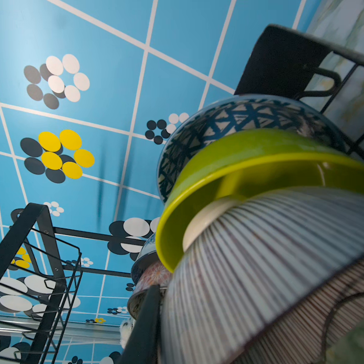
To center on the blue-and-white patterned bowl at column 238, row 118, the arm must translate right.
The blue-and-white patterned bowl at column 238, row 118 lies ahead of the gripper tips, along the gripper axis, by 0.054 m.
